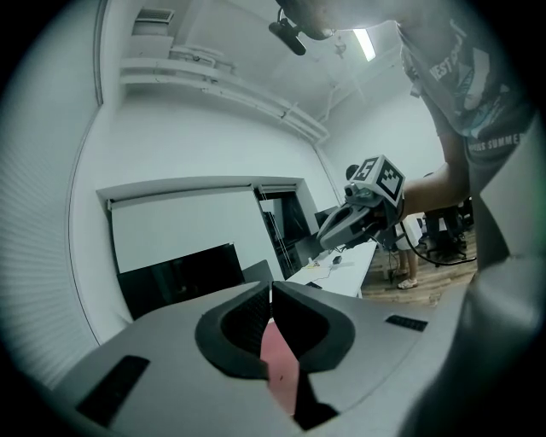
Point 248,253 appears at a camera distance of 1.13 m.
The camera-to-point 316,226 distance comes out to 1.81 m.
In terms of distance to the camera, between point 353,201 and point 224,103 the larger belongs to point 224,103.
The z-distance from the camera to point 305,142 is 2.51 m.
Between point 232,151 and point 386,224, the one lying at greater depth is point 232,151.
